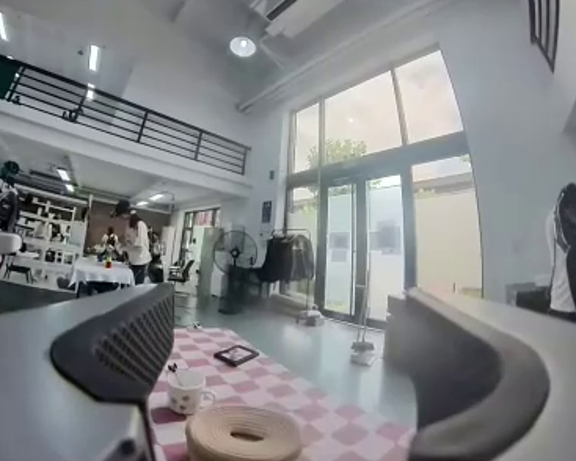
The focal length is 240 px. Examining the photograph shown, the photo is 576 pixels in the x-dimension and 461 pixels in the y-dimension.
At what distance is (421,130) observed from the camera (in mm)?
3031

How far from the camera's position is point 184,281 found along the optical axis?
5872 mm

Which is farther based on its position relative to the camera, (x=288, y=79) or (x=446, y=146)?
(x=288, y=79)

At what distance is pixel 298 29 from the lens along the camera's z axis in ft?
10.867

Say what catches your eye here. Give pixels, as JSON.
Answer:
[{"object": "box", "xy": [244, 442]}]

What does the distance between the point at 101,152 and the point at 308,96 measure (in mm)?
4173

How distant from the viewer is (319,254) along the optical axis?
14.045 ft

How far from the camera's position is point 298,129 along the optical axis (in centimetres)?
497.4

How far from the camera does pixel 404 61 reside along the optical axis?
3134 millimetres

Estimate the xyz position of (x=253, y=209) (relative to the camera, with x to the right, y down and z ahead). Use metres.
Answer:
(-0.795, -0.477, 5.417)

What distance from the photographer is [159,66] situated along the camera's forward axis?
13.604 feet

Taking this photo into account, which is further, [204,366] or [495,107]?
[495,107]

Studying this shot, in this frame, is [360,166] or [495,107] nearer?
[495,107]

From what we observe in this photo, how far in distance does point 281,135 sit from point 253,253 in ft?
8.786

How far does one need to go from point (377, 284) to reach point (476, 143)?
237.1 centimetres

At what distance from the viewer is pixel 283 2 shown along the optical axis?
2409mm

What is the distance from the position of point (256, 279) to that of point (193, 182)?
7.826ft

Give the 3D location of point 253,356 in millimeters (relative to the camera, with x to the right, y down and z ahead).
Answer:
(-134, 513, 932)
